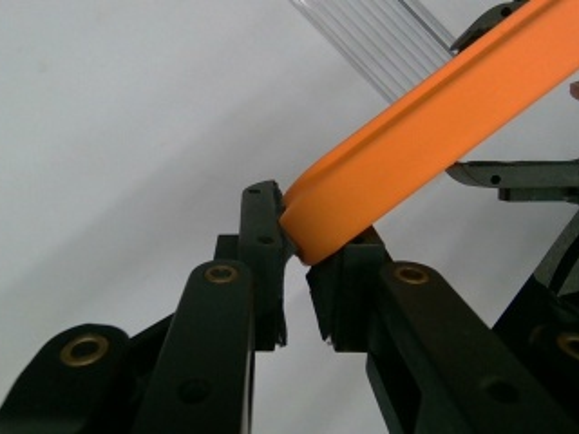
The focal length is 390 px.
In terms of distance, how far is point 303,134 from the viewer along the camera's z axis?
0.973 feet

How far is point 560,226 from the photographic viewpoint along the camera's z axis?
0.335 meters

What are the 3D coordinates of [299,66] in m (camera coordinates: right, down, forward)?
(0.007, -0.118, 0.308)

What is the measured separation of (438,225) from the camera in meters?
0.307

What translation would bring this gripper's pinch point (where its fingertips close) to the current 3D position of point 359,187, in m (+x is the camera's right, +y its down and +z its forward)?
(0.011, -0.009, -0.024)

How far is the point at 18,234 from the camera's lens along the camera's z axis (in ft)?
0.774

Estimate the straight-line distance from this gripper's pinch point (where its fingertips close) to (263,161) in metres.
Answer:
0.179

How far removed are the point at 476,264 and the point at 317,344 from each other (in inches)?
5.54

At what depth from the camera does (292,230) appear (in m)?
0.092

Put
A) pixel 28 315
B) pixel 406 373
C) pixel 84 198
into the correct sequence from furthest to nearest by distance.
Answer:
pixel 84 198, pixel 28 315, pixel 406 373

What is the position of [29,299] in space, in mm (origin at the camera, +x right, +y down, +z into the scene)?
(-158, 50, 230)

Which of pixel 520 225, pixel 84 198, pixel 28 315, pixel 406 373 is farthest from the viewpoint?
pixel 520 225

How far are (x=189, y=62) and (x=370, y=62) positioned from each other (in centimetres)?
14.4

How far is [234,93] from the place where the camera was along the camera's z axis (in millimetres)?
291

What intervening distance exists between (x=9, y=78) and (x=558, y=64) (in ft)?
1.000

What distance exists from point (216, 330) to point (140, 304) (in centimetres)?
20.5

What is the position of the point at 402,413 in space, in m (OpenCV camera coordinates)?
(0.019, 0.034, 0.069)

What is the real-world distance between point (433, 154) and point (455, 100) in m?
0.012

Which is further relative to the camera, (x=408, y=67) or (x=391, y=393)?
(x=408, y=67)

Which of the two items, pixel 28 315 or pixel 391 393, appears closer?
pixel 391 393

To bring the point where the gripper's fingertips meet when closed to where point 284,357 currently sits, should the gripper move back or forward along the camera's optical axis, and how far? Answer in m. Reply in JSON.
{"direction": "forward", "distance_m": 0.147}

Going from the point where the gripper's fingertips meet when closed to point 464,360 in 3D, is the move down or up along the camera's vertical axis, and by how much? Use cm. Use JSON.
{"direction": "down", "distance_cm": 1.8}

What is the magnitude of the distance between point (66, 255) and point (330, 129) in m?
0.205

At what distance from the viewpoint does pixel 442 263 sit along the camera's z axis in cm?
30.1

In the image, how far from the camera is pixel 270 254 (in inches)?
3.27

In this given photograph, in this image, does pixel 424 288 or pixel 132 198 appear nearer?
pixel 424 288

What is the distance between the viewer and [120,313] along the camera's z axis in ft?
0.789
